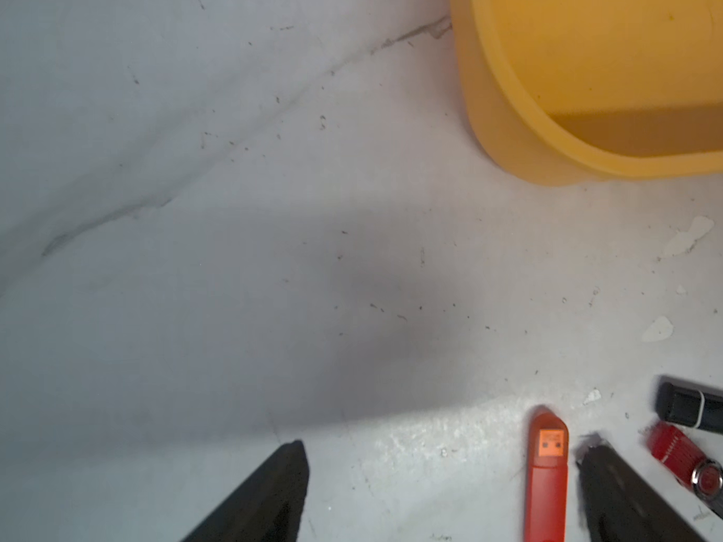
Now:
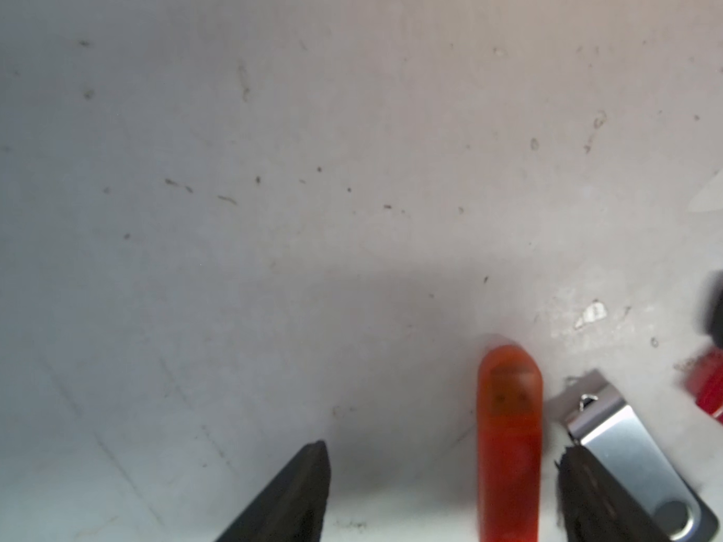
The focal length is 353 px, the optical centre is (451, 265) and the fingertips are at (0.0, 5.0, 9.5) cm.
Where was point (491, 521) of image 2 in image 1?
[540, 528]
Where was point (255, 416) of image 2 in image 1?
[393, 452]
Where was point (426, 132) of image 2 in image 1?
[510, 290]
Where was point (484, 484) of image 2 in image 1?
[530, 504]
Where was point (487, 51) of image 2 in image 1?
[542, 253]
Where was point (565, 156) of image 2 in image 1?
[579, 307]
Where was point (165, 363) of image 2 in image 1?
[343, 413]
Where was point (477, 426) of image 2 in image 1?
[527, 465]
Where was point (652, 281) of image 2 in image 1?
[624, 378]
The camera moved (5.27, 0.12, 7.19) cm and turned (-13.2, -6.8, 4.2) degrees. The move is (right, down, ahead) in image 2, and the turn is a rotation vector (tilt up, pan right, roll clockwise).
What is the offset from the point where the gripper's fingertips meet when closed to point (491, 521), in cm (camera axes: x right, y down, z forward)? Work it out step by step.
Same point in image 1: (540, 528)
Lens distortion: small
Corrected for the turn = (540, 528) rotated by (13.2, 6.8, -4.2) degrees = (586, 418)
Shift in y = 418 - 521 = -103 px
Pixels from centre = 418 - 265 = 153 px
Depth = (focal length * move down - pixels from centre * move ahead) / shift = (353 * 0.12 - 153 * 7.19) / (-103) = (42.36 - 1100.07) / (-103) = -1057.71 / (-103) = 10.3 cm
Right of the camera ≈ 1.2 cm
Down from the camera ≈ 7.0 cm
Offset = (right, down, depth) - fingertips = (1.2, 7.0, 10.3) - (0.0, 5.0, 9.5) = (1.2, 2.0, 0.8) cm
Between the fingers? no
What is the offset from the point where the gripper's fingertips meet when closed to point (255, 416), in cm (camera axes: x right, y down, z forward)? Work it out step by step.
Same point in image 1: (393, 452)
Lens distortion: small
Corrected for the turn = (393, 452) rotated by (13.2, 6.8, -4.2) degrees = (448, 358)
Shift in x = 448 - 255 = 193 px
Pixels from centre = 448 - 451 = -3 px
Depth = (focal length * move right - pixels from centre * move ahead) / shift = (353 * 5.27 - (-3) * 7.19) / 193 = (1860.31 - (-21.57)) / 193 = 1881.88 / 193 = 9.8 cm
Right of the camera ≈ -5.4 cm
Down from the camera ≈ 3.9 cm
Offset = (right, down, depth) - fingertips = (-5.4, 3.9, 9.8) - (0.0, 5.0, 9.5) = (-5.4, -1.1, 0.3) cm
Between the fingers? no
